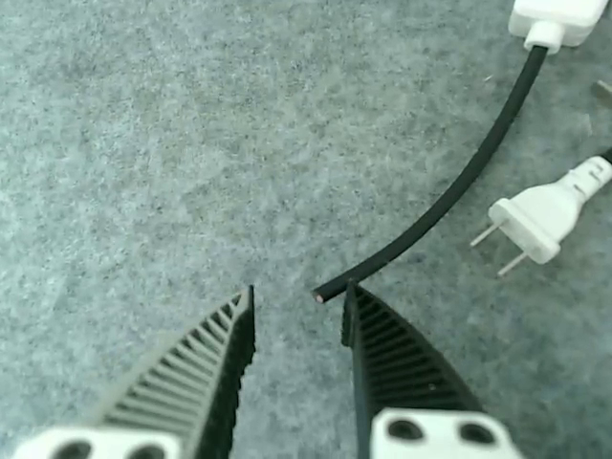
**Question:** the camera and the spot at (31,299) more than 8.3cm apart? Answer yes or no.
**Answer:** Yes.

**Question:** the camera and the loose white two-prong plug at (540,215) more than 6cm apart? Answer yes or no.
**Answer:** Yes.

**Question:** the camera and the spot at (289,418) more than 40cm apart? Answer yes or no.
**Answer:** No.

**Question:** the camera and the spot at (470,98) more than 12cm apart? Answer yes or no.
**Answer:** Yes.

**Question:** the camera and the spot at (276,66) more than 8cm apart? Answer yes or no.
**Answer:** Yes.

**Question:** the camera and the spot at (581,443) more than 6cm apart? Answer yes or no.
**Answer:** Yes.

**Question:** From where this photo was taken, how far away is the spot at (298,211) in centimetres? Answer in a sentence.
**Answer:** Relative to the camera, the spot at (298,211) sits at a depth of 16.7cm.

